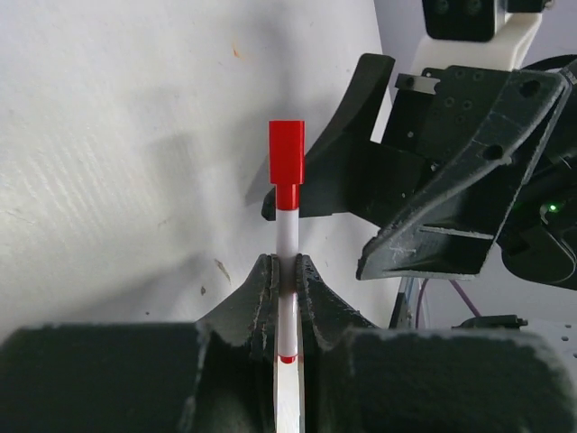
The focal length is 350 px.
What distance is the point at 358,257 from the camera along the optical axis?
0.353 metres

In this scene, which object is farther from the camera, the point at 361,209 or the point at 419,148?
the point at 361,209

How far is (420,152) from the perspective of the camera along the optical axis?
0.203 metres

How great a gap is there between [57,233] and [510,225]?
27.4 cm

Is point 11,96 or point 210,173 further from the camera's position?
point 210,173

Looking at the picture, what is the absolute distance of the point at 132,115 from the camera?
0.131 meters

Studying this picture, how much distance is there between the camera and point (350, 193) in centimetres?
22.9

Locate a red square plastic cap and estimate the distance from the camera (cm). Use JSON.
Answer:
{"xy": [287, 152], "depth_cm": 12.9}

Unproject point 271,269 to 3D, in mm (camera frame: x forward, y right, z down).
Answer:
(127, -6, 18)

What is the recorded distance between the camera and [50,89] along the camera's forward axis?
0.348ft

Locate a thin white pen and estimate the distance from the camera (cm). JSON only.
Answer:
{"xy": [287, 236], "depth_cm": 13.9}

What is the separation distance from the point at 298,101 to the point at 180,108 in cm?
12.6

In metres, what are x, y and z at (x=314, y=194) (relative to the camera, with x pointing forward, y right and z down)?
(0.205, 0.015, -0.015)

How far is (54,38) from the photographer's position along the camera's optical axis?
108 mm

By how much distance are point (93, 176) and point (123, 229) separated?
0.82 inches

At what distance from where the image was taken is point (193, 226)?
15.5 cm

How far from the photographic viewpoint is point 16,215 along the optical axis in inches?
3.76

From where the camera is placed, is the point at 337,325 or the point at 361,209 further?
the point at 361,209

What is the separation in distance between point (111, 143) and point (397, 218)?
114 millimetres
